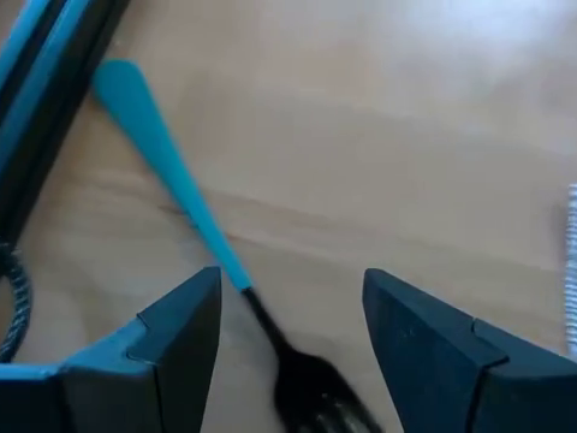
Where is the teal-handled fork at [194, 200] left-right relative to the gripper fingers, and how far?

Left by 0.033 m.

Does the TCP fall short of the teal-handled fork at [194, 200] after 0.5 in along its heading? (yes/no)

Yes.

